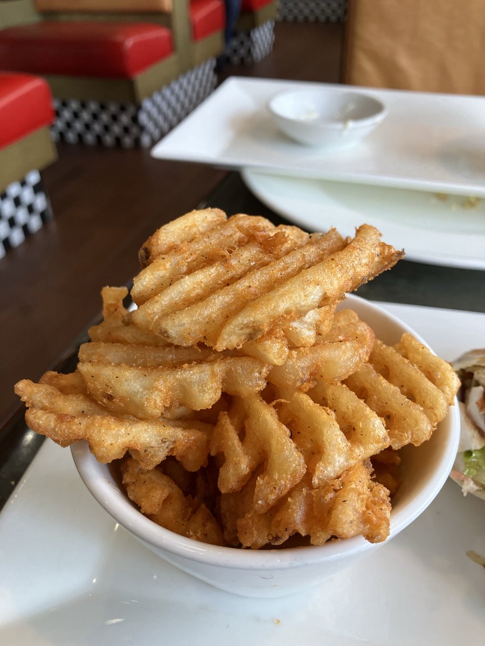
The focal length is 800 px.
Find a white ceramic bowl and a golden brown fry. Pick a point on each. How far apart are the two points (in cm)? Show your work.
White ceramic bowl: pixel (291, 559), depth ≈ 21.1 cm
Golden brown fry: pixel (112, 429), depth ≈ 21.9 cm
Offset in the image plane ≈ 5.9 cm
Depth offset = 21.9 − 21.1 = 0.8 cm
Straight-line distance = √(offset in the image plane² + depth offset²) = √(5.9² + 0.8²) = 6.0 cm
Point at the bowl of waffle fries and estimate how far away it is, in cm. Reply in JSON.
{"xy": [255, 406], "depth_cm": 22.6}
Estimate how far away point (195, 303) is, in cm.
22.0
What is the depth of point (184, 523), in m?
0.230
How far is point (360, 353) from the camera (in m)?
0.232
